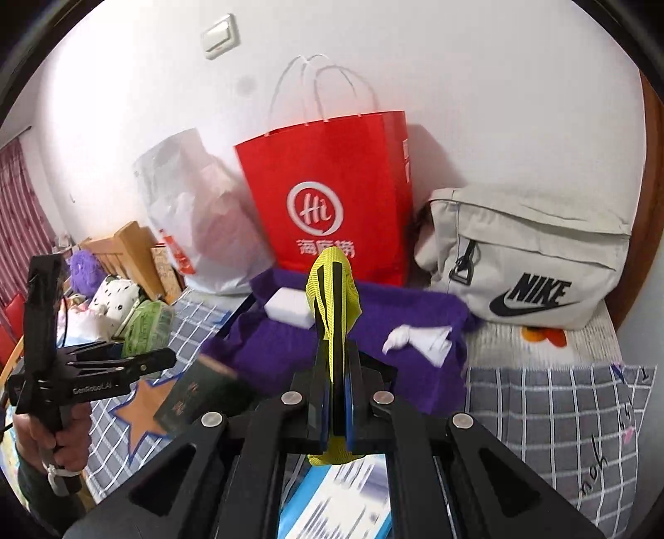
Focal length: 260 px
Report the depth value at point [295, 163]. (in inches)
It's roughly 12.1 in from the lens.
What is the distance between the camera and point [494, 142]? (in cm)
Roughly 29.0 cm.
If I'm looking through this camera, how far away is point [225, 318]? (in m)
Roughly 0.437 m.
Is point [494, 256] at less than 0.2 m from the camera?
no
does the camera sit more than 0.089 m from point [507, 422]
yes
